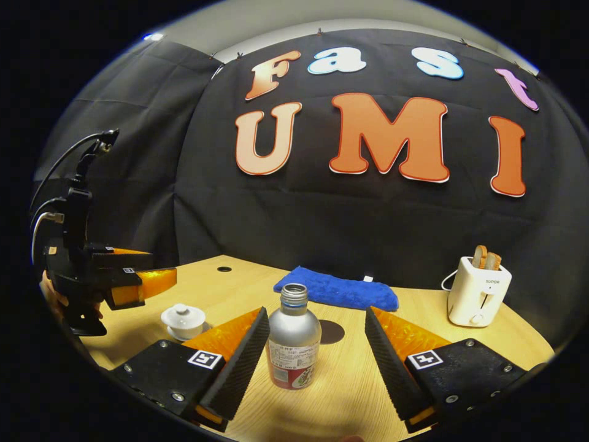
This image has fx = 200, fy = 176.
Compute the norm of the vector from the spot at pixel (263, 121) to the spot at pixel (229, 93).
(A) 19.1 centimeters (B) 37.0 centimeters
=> (B) 37.0 centimeters
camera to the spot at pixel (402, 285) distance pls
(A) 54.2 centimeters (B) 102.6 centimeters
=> (A) 54.2 centimeters
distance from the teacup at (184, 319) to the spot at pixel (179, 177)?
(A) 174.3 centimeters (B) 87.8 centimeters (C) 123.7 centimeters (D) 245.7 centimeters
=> (B) 87.8 centimeters
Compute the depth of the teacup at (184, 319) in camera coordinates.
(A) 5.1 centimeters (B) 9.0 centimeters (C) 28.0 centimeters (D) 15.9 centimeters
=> (C) 28.0 centimeters
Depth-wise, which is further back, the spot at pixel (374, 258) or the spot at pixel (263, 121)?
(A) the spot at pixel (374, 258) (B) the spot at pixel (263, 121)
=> (B) the spot at pixel (263, 121)
